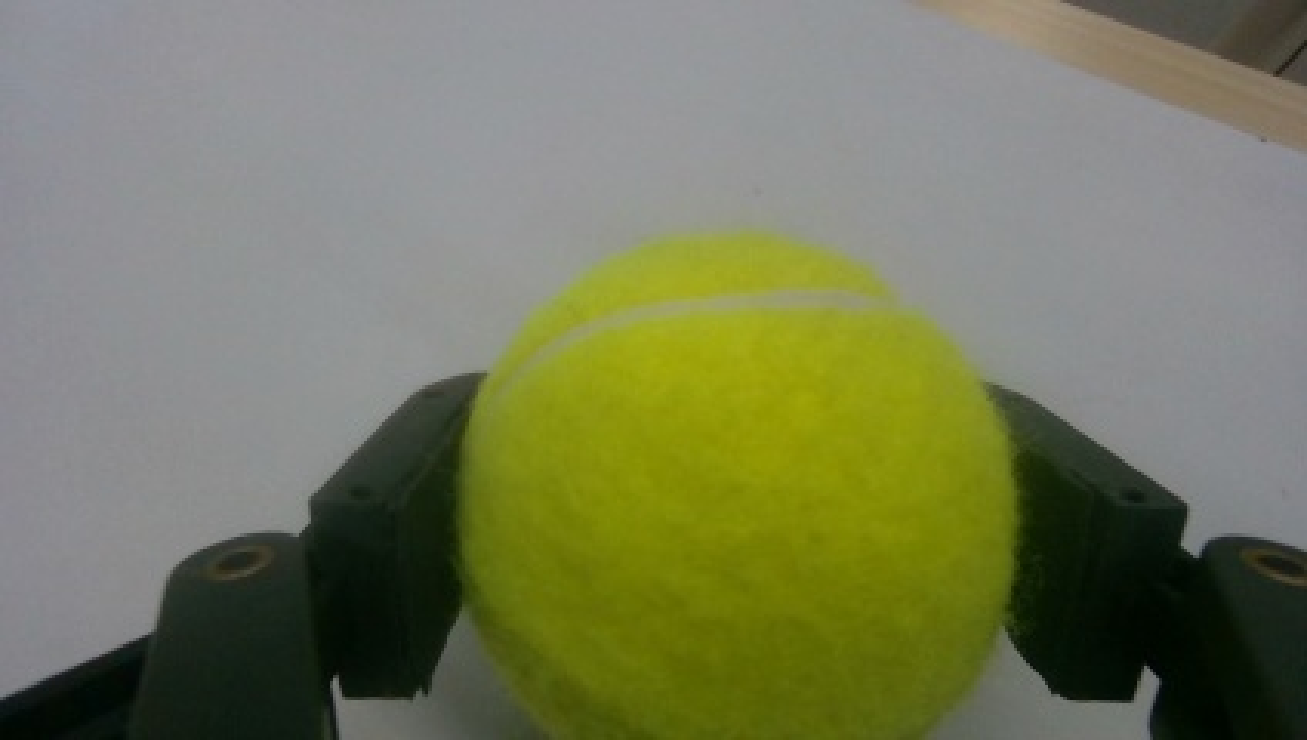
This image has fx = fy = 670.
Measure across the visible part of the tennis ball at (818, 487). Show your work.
Real size ≈ 6.1 cm
Edges: (460, 487), (1012, 487)
Size in the image = 1012 - 460 = 552 px
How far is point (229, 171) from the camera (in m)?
0.170
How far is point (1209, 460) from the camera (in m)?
0.148
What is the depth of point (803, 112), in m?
0.203
